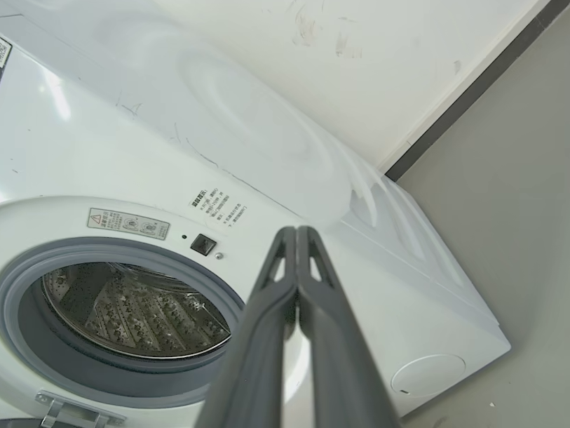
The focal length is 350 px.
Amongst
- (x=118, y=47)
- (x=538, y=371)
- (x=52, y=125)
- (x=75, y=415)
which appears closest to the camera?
(x=52, y=125)

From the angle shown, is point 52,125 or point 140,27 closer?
point 52,125

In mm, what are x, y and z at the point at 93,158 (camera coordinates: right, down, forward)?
(-172, -50, 313)

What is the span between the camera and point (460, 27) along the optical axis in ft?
2.662

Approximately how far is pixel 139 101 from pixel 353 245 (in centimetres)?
26.1

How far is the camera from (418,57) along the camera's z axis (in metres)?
0.847

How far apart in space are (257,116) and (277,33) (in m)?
0.411

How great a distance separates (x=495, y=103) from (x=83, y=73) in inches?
35.27

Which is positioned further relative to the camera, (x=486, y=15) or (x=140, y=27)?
(x=486, y=15)

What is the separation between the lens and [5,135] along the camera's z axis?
0.989ft

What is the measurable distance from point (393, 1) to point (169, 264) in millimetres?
774

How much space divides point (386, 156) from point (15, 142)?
0.867 metres

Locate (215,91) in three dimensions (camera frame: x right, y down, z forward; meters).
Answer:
(-0.098, -0.173, 0.491)

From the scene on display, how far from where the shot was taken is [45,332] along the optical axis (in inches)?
20.48

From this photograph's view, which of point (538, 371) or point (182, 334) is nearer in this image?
point (538, 371)

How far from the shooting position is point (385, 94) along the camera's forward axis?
0.897m

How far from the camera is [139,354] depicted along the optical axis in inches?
25.09

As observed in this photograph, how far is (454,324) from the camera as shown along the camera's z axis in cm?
45.9

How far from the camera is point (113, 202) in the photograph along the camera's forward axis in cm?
35.8

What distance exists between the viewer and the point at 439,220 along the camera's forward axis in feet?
2.622

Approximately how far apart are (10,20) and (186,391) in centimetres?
53.4

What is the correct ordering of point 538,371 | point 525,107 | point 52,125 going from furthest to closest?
point 525,107 > point 538,371 > point 52,125

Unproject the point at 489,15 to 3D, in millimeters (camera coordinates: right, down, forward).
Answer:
(483, -471, 797)
